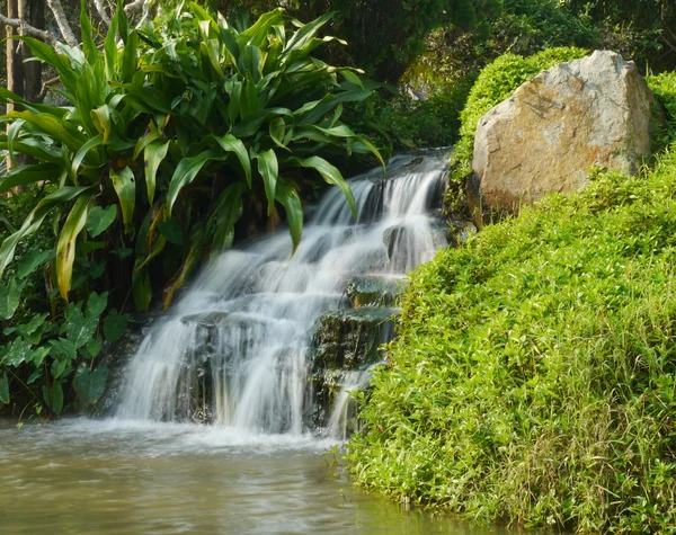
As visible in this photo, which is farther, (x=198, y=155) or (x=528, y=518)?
(x=198, y=155)

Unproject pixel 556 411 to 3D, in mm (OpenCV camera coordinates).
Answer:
(1043, 690, 4527)

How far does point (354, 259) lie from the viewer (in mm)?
7992

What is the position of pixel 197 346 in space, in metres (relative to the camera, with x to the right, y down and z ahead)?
(-1.08, 0.61, 7.27)

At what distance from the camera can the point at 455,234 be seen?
7824 mm

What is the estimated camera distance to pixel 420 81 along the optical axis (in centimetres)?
1706

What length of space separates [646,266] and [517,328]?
107 cm

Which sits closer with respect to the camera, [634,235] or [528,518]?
[528,518]

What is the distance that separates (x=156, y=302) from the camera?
853cm

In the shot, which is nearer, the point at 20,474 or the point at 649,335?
the point at 649,335

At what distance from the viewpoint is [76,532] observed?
4285 mm

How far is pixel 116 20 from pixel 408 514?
574 cm

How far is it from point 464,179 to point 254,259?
6.57 ft

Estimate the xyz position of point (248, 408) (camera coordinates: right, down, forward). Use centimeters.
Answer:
(-64, 100, 673)

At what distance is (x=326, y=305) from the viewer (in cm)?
727

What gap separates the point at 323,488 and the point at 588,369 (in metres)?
1.52

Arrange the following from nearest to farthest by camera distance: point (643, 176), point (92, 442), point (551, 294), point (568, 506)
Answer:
1. point (568, 506)
2. point (551, 294)
3. point (92, 442)
4. point (643, 176)

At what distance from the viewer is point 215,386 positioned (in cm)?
704

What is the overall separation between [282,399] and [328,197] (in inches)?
122

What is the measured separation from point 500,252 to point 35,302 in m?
4.23

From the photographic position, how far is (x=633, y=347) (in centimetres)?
461

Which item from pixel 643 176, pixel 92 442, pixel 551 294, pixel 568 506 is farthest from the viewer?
pixel 643 176

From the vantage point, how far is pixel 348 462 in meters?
5.47
